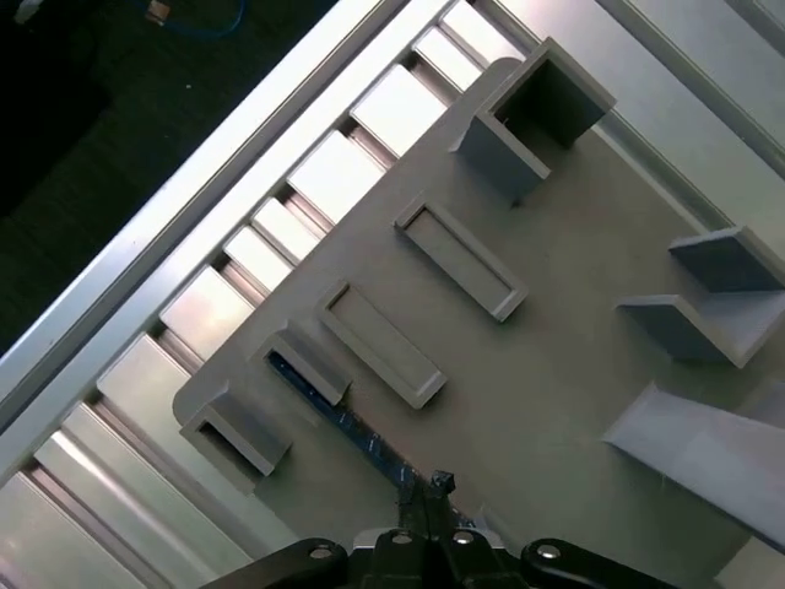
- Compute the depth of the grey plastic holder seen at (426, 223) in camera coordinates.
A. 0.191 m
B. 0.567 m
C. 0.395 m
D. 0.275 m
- A
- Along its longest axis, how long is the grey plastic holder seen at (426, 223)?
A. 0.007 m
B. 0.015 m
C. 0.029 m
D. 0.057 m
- D
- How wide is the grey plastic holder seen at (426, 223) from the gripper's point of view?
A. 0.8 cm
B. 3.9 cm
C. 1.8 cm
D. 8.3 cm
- C
